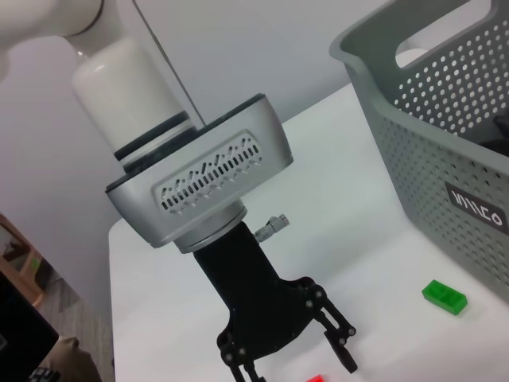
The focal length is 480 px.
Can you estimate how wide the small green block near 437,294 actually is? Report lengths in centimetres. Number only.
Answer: 1.7
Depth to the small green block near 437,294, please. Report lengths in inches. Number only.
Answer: 15.2
